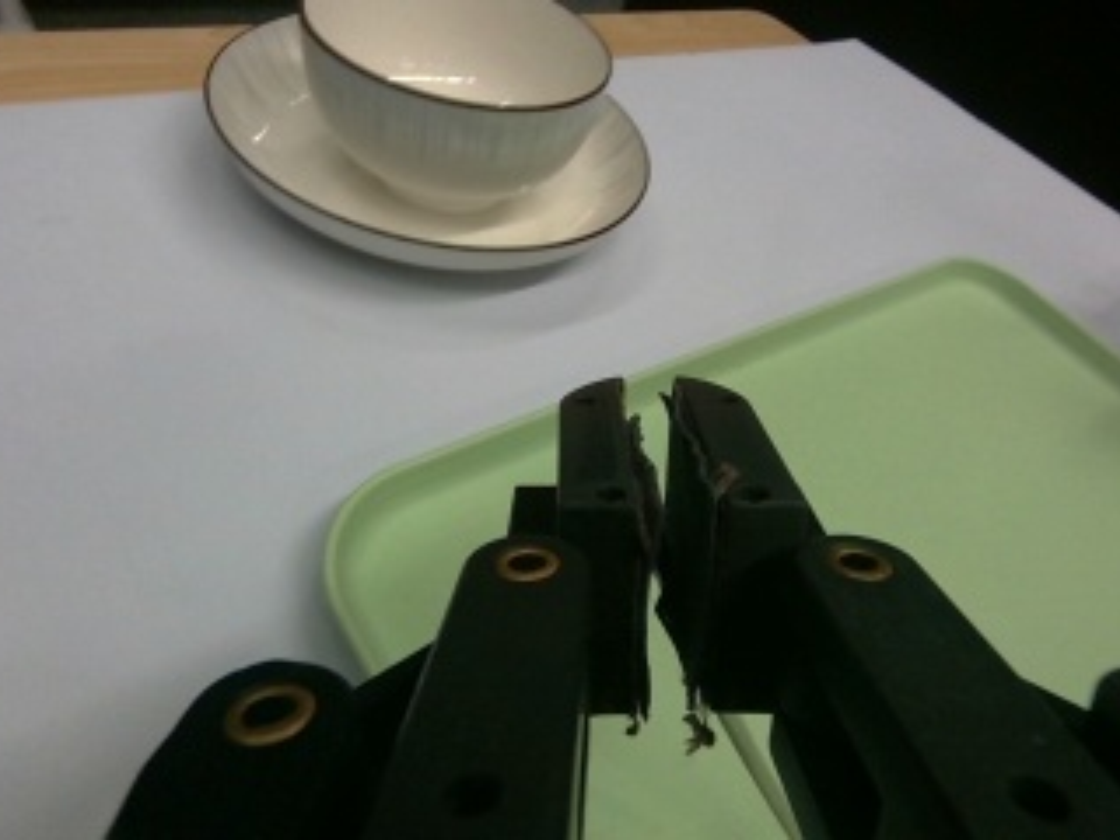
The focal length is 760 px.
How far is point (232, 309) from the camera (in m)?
0.253
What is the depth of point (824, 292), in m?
0.358
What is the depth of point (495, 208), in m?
0.310
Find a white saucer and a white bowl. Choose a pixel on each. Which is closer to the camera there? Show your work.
White saucer: at (544, 225), depth ≈ 31.2 cm
White bowl: at (470, 141), depth ≈ 25.4 cm
Comparison: 25.4 < 31.2
Closer: white bowl
